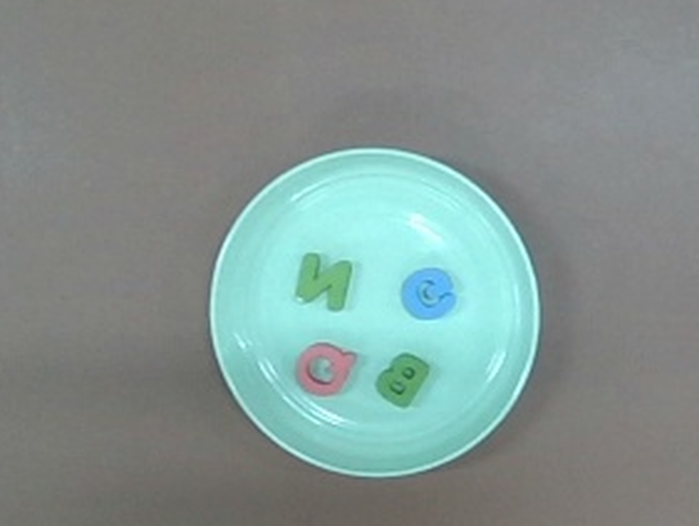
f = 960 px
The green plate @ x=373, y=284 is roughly 19.8 centimeters across.
